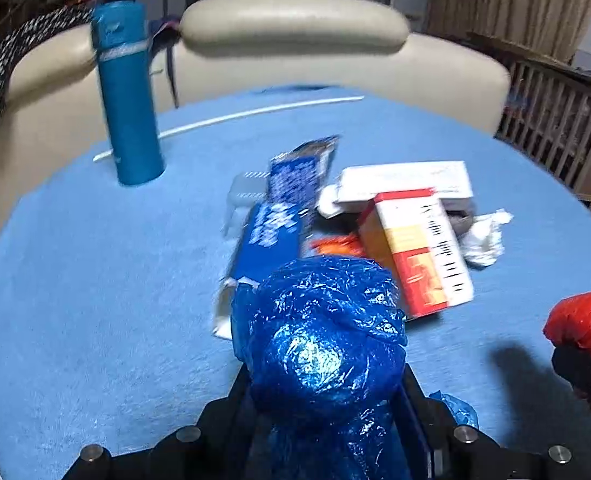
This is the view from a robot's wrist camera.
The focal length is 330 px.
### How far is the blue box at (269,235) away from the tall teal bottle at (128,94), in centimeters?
The actual distance between the blue box at (269,235) and the tall teal bottle at (128,94) is close to 26.1 centimeters.

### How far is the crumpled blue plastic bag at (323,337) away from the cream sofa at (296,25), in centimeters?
The actual distance between the crumpled blue plastic bag at (323,337) and the cream sofa at (296,25) is close to 72.8 centimeters.

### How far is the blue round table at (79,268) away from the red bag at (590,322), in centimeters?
The actual distance between the blue round table at (79,268) and the red bag at (590,322) is close to 38.5 centimeters.

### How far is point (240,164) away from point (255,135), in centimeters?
The actual distance between point (240,164) and point (255,135) is close to 10.9 centimeters.

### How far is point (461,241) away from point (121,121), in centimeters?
The actual distance between point (461,241) and point (121,121) is close to 38.9 centimeters.

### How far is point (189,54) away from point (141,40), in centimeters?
The actual distance between point (189,54) and point (141,40) is close to 44.4 centimeters.

